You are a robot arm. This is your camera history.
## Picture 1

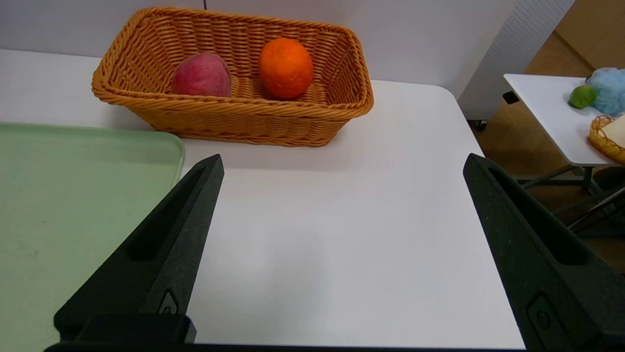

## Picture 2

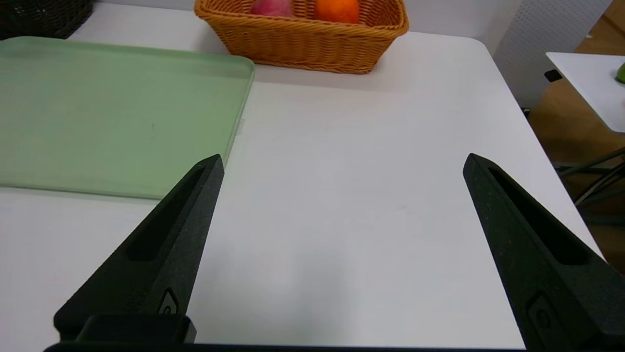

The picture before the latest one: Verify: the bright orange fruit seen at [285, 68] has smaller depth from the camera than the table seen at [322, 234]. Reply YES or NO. NO
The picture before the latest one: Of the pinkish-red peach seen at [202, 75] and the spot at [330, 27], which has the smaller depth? the pinkish-red peach seen at [202, 75]
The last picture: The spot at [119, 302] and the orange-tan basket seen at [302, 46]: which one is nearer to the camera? the spot at [119, 302]
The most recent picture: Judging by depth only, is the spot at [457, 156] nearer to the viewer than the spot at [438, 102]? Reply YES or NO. YES
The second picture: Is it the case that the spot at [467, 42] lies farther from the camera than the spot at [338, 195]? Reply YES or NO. YES
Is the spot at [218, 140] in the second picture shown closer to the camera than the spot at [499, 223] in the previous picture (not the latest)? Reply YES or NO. NO
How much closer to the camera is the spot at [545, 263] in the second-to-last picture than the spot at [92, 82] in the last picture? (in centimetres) 35.6 centimetres
